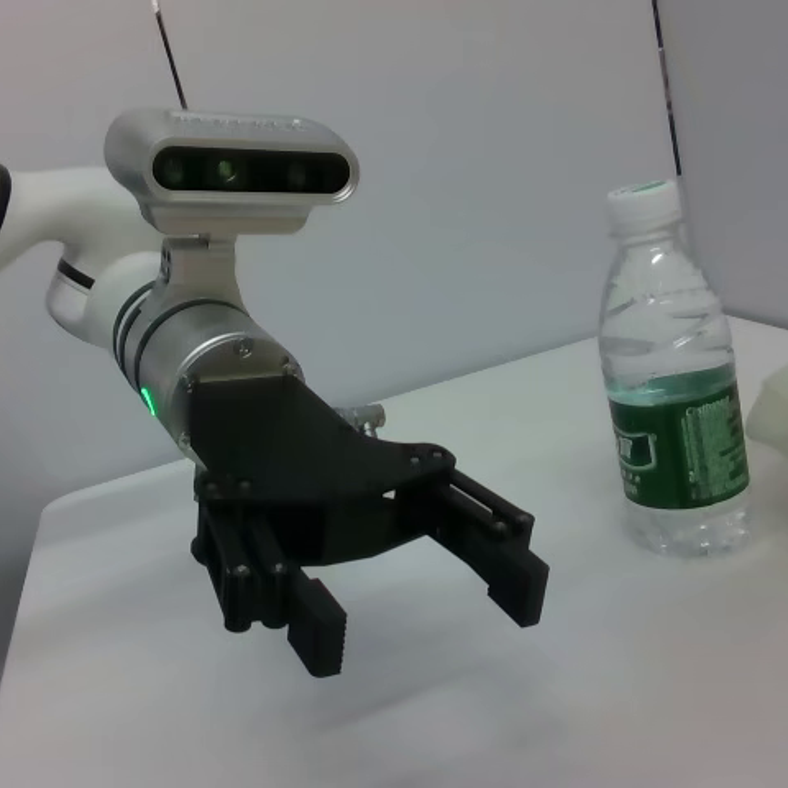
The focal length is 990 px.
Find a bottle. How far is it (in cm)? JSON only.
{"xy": [673, 396], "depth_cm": 46.2}
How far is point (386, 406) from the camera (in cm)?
85.6
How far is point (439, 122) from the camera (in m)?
0.839
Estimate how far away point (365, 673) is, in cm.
45.6
